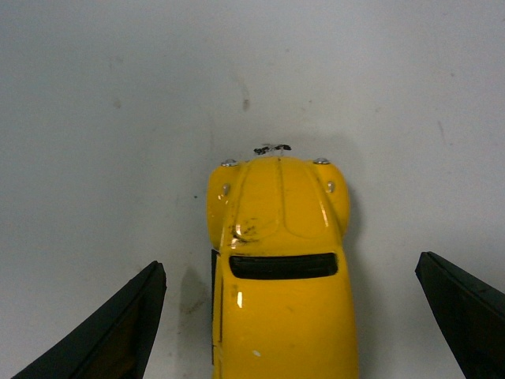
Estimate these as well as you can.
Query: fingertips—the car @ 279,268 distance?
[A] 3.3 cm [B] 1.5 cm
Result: B
